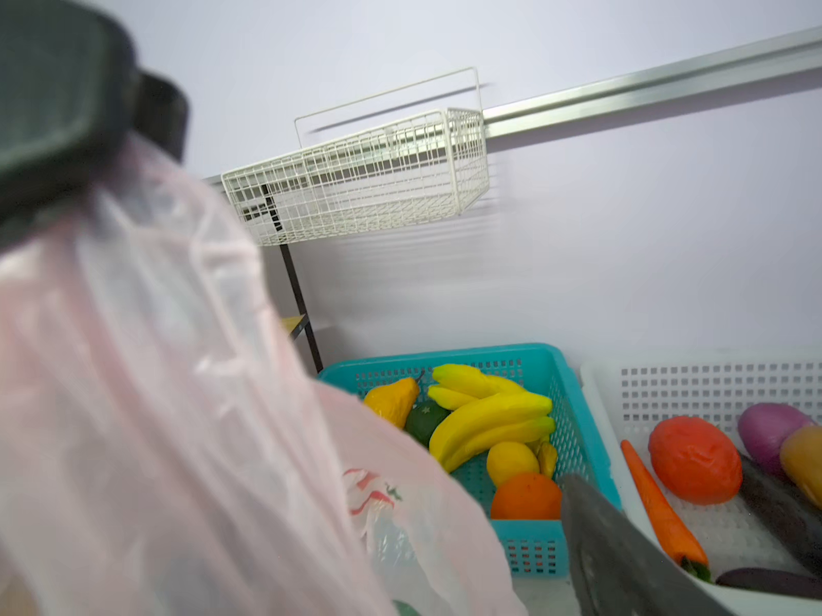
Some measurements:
Operator: If you faced the camera, which of your ears, left or right, would be nearer to the orange toy fruit located at column 693, row 454?
1: right
2: left
Robot: 2
Operator: Spin the picture half a turn in its own plane. Which side of the yellow toy fruit located at column 511, row 458 is the orange toy fruit located at column 693, row 454 on then, left or right?
1: left
2: right
Robot: 1
